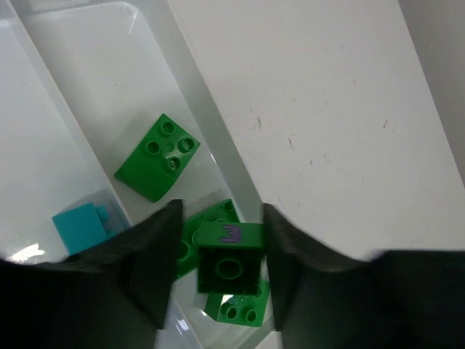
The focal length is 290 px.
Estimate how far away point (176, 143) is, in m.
0.18
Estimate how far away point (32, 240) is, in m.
0.16
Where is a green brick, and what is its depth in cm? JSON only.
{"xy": [157, 161], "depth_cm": 17.6}
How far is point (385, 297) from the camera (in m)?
0.04
